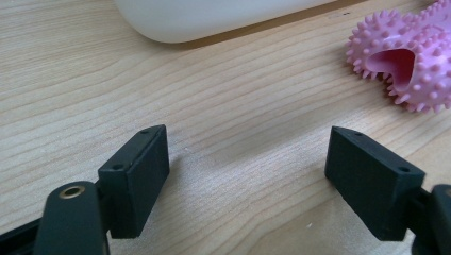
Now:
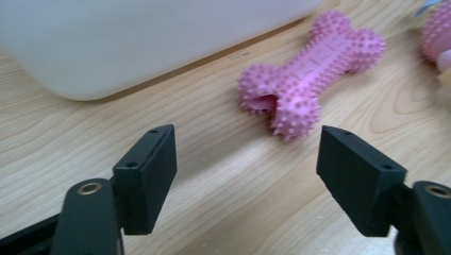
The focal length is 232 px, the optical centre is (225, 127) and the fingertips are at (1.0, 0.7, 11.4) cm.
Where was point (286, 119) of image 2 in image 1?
[431, 79]
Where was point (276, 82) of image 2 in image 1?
[412, 33]
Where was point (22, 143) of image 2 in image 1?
[97, 82]
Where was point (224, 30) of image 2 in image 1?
out of view
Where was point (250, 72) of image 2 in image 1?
[377, 20]
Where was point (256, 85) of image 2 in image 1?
[387, 35]
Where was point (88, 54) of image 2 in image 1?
out of view
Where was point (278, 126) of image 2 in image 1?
[412, 89]
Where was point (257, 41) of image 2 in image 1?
[360, 2]
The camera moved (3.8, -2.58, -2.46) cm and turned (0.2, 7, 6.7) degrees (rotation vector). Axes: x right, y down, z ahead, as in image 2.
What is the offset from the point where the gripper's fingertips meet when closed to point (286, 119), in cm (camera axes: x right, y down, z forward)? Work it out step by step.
Match in image 1: (431, 79)
Lens distortion: small
Without the rotation = (431, 79) rotated by (-0.2, -7, -6.7) degrees = (379, 64)
Parallax in x = 379 − 286 = 93 px
Pixels from centre = 379 − 225 = 154 px
Depth = (focal length × move right − pixels from centre × move ahead) / parallax = (232 × 3.8 − 154 × (-2.46)) / 93 = (881.6 − (-378.84)) / 93 = 1260.44 / 93 = 13.6 cm
Right of the camera = (x − centre x) × depth / focal length = (286 − 225) × 13.6 / 232 = 3.6 cm
Down from the camera = (y − centre y) × depth / focal length = (119 − 127) × 13.6 / 232 = -0.5 cm
Offset = (right, down, depth) − fingertips = (3.6, -0.5, 13.6) − (1.0, 0.7, 11.4) = (2.6, -1.2, 2.2) cm
Would the fingertips close on that exact spot? no
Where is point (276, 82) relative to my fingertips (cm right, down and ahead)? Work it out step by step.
Match in image 1: (412, 33)
Lens distortion: small
Without the rotation = (412, 33) rotated by (-0.2, -7, -6.7) degrees = (358, 24)
Parallax in x = 358 − 276 = 82 px
Pixels from centre = 358 − 225 = 133 px
Depth = (focal length × move right − pixels from centre × move ahead) / parallax = (232 × 3.8 − 133 × (-2.46)) / 82 = (881.6 − (-327.18)) / 82 = 1208.78 / 82 = 14.7 cm
Right of the camera = (x − centre x) × depth / focal length = (276 − 225) × 14.7 / 232 = 3.2 cm
Down from the camera = (y − centre y) × depth / focal length = (82 − 127) × 14.7 / 232 = -2.9 cm
Offset = (right, down, depth) − fingertips = (3.2, -2.9, 14.7) − (1.0, 0.7, 11.4) = (2.2, -3.6, 3.3) cm
Would the fingertips close on that exact spot? no
